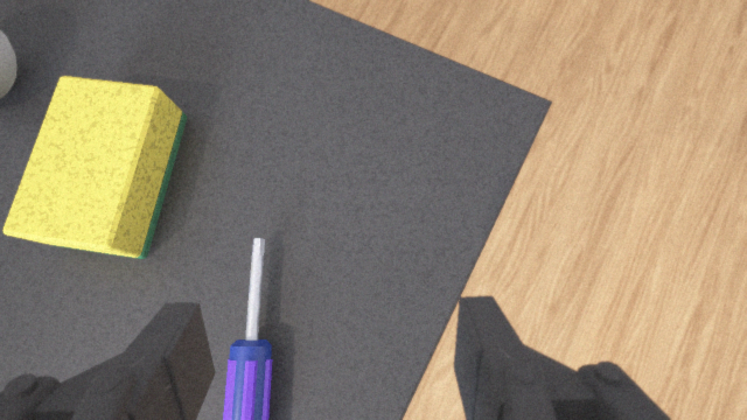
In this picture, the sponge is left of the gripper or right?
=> Left.
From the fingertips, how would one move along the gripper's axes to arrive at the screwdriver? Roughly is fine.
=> 2 in left / 4 in down / 3 in forward.
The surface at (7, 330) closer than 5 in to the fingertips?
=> No.
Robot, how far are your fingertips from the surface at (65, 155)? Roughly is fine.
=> About 9 in.
